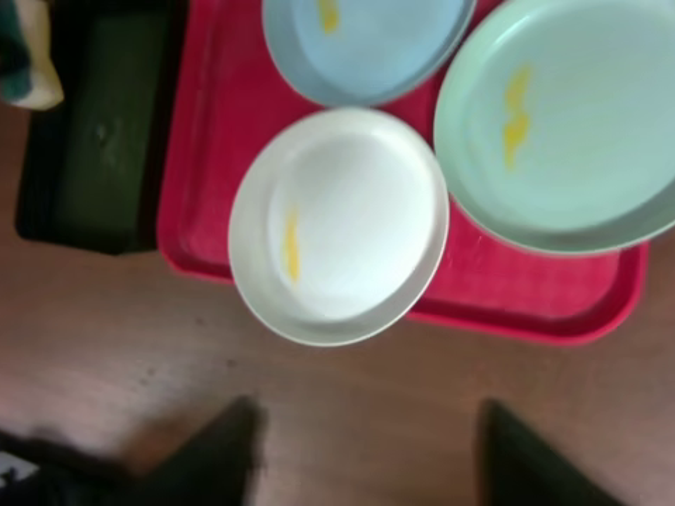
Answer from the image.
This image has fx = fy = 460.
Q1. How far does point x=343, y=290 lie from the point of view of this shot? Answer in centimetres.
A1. 36.4

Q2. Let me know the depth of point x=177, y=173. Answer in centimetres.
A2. 45.6

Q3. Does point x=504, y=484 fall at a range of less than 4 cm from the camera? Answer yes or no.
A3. no

